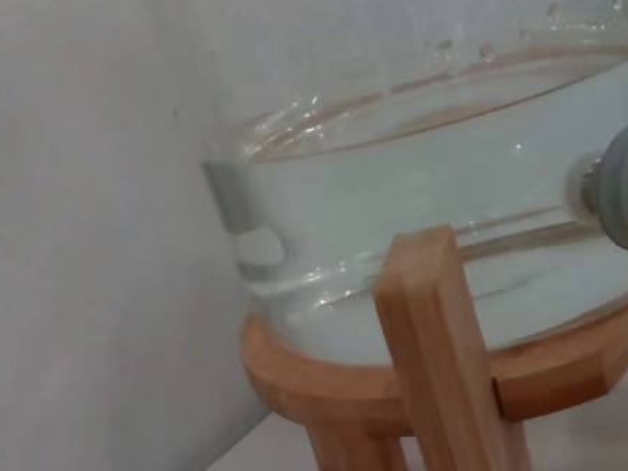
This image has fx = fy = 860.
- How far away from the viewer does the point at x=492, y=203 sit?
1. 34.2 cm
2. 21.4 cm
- 2
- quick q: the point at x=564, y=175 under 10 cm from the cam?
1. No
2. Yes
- 1
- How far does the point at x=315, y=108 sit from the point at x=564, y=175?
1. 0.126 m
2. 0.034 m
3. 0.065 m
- 3
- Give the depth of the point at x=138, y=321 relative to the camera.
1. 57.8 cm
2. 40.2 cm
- 2
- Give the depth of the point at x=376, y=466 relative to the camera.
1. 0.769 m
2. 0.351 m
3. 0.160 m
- 2
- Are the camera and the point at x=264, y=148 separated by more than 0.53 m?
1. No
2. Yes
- 1
